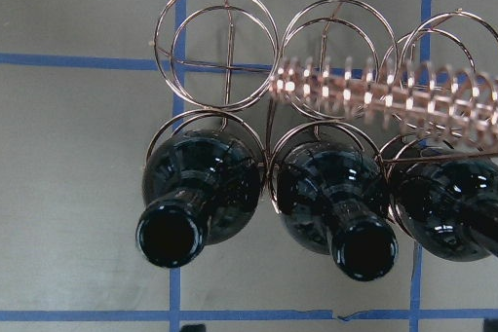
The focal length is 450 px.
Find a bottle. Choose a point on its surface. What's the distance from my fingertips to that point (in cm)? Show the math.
Where the fingertips would meet: pixel (342, 330), depth: about 16.0 cm
Bottle: pixel (201, 205), depth: about 19.1 cm
Forward = object depth - fingertip depth = 19.1 - 16.0 = 3.1 cm
Right of the fingertips: about -5.8 cm
Down from the fingertips: about -4.1 cm
Distance = sqrt(forward^2 + right^2 + down^2) = sqrt(3.1^2 + (-5.8)^2 + (-4.1)^2) = 7.7 cm
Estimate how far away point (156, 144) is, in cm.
42.5
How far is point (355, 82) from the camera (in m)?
0.127
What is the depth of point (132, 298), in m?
0.431
